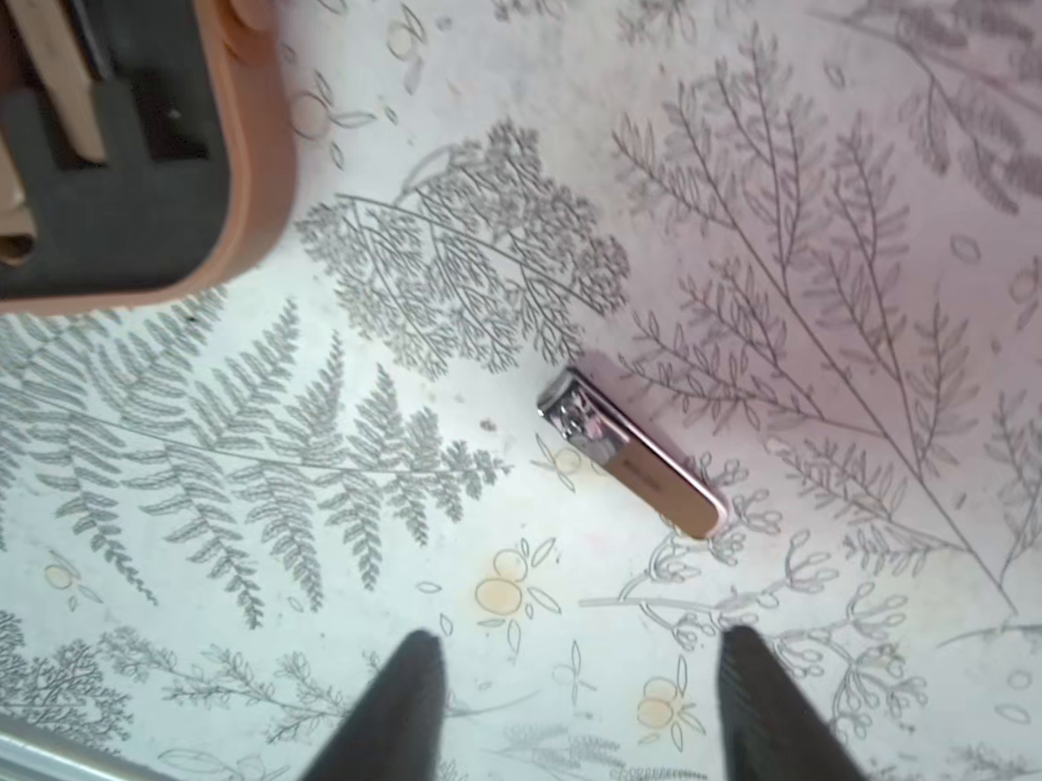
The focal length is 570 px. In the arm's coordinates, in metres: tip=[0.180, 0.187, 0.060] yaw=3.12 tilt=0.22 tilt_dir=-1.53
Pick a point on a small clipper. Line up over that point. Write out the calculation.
Small clipper: at (573, 403)
Going straight down, the gripper lands at: (584, 498)
Offset right in the image ≈ -0.003 m
Offset up in the image ≈ 0.028 m
Image right, in the arm's axes = (cos(yaw), sin(yaw)) = (cos(3.12), sin(3.12)) = (-1.000, 0.022)
Image up, in the arm's axes = (-sin(yaw), cos(yaw)) = (-0.022, -1.000)
Move = offset right · image right + offset up · image up = -0.003 · (-1.000, 0.022) + 0.028 · (-0.022, -1.000) = (0.002, -0.028) m
New position = tip + move = (0.180, 0.187) + (0.002, -0.028) = (0.182, 0.159) m
Length of the move = √(0.002² + (-0.028)²) = 0.028 m
Lined up already (within 0.02 m)? 0.028 ≥ 0.02, so no
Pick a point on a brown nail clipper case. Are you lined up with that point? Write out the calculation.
Brown nail clipper case: at (125, 231)
Going straight down, the gripper lands at: (584, 498)
Offset right in the image ≈ -0.097 m
Offset up in the image ≈ 0.064 m
Image right, in the arm's axes = (cos(yaw), sin(yaw)) = (cos(3.12), sin(3.12)) = (-1.000, 0.022)
Image up, in the arm's axes = (-sin(yaw), cos(yaw)) = (-0.022, -1.000)
Move = offset right · image right + offset up · image up = -0.097 · (-1.000, 0.022) + 0.064 · (-0.022, -1.000) = (0.096, -0.066) m
New position = tip + move = (0.180, 0.187) + (0.096, -0.066) = (0.276, 0.121) m
Length of the move = √(0.096² + (-0.066)²) = 0.116 m
Lined up (within 0.02 m)? 0.116 ≥ 0.02, so no
